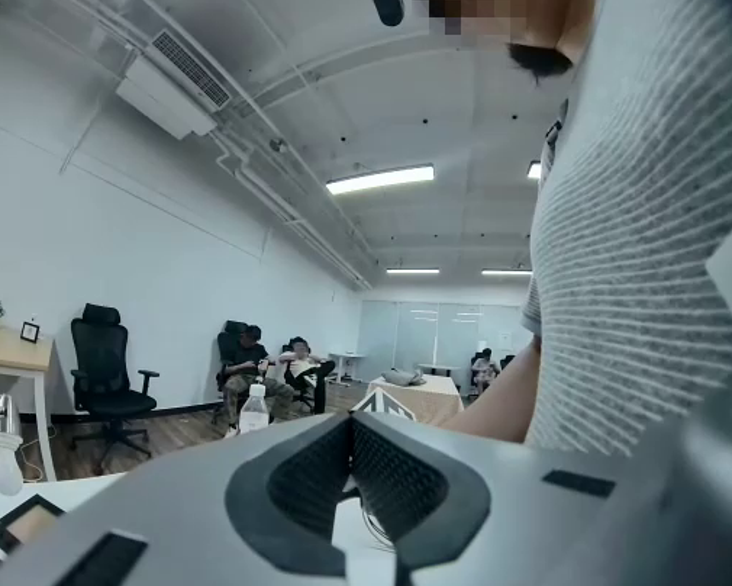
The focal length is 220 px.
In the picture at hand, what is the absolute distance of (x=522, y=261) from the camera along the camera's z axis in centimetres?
522.7

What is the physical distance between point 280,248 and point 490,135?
3496 millimetres

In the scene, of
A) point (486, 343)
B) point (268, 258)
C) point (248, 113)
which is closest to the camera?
point (248, 113)

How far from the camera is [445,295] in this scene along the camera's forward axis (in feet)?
19.179

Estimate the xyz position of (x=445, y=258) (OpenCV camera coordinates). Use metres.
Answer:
(2.203, -0.943, 5.882)

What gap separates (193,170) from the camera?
1.906 m

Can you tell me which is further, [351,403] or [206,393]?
[351,403]

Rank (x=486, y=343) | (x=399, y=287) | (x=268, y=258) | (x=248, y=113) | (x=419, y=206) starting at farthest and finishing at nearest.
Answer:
(x=399, y=287)
(x=486, y=343)
(x=419, y=206)
(x=268, y=258)
(x=248, y=113)

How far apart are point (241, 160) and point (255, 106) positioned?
70.1 cm

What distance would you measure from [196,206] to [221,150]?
0.830 metres

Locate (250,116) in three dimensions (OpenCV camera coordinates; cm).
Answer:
(-131.6, -211.3, 196.8)

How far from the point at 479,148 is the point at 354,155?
5.712 ft

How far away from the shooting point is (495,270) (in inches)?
175.12

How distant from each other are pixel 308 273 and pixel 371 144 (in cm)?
256.8

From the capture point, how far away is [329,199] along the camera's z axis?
3.791 m

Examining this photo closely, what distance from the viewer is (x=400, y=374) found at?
2.069 metres

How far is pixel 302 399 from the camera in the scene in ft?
9.828

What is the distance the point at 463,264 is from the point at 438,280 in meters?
0.828

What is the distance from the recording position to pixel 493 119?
2049mm

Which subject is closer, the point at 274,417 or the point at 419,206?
the point at 274,417

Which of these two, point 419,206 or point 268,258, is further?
point 419,206

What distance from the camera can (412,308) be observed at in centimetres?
604.2

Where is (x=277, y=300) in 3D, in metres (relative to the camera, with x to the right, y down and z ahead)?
(-1.452, 0.127, 3.403)
